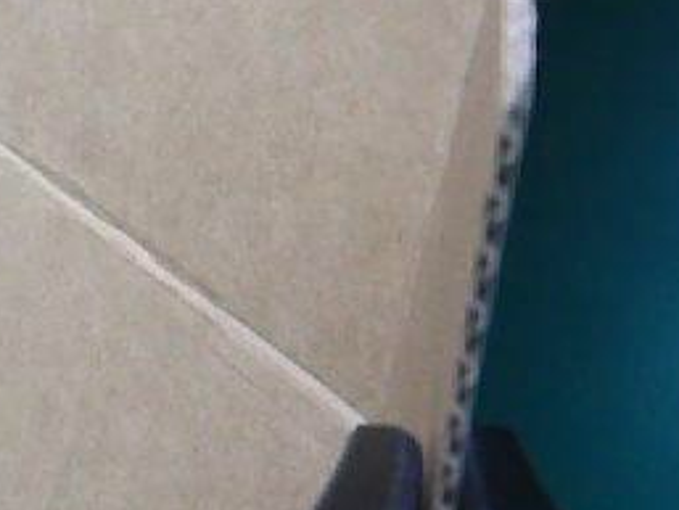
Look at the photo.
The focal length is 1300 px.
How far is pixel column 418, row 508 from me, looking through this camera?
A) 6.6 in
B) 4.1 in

B

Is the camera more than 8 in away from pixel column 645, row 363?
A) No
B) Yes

B

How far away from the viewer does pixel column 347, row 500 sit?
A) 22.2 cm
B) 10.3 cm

B

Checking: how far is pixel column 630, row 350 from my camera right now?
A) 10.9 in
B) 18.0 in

A

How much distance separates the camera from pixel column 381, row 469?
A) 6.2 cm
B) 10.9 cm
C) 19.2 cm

B

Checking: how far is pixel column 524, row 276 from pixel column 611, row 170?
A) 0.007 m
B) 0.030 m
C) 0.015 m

B

